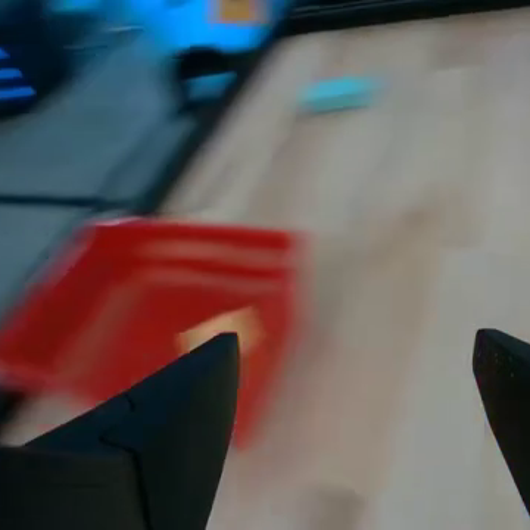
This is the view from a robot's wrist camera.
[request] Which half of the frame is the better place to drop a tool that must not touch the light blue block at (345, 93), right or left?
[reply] left
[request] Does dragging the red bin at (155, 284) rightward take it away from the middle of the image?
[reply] no
